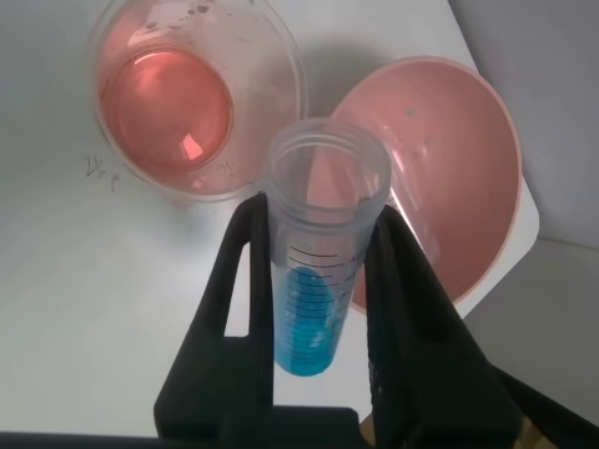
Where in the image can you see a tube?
(315,293)
